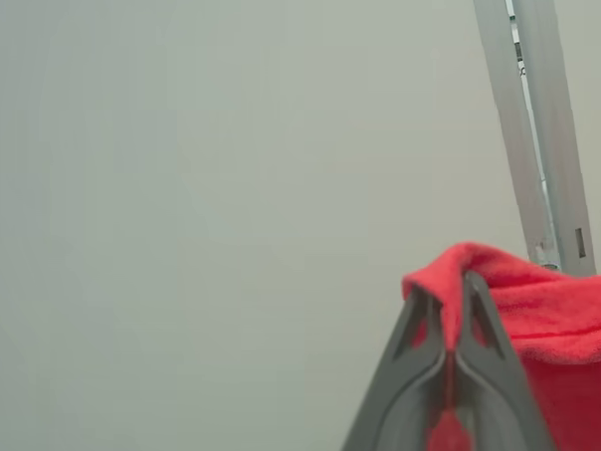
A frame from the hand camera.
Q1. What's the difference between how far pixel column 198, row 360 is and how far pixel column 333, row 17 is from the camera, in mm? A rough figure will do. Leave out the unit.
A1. 74

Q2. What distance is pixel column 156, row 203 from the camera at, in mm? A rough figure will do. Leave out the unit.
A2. 475

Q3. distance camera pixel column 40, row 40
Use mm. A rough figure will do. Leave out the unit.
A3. 451

